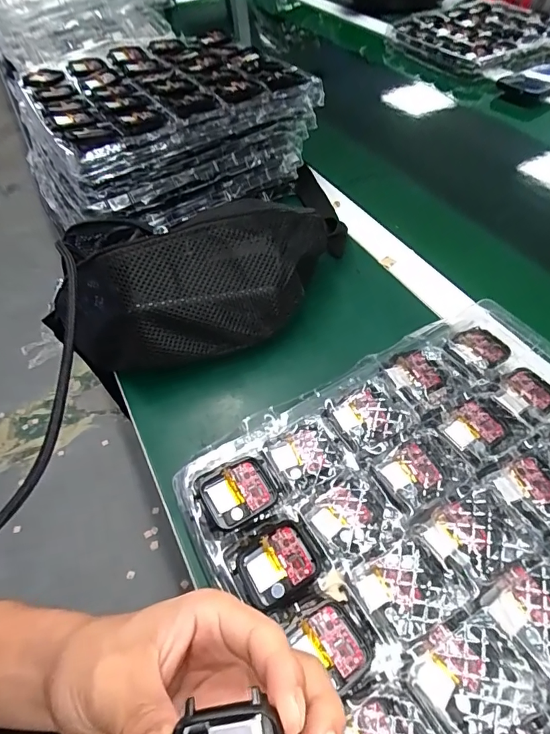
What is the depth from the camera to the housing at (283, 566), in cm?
25.7
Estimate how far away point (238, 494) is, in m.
0.279
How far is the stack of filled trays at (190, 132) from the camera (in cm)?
54.6
